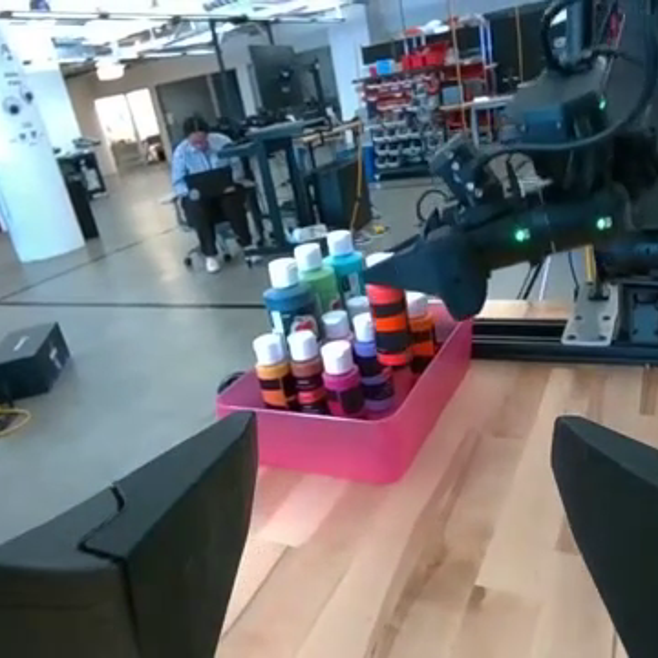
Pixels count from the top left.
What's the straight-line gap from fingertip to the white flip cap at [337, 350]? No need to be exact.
43cm
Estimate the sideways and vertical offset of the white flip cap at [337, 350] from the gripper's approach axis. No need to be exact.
3cm left, then 14cm down
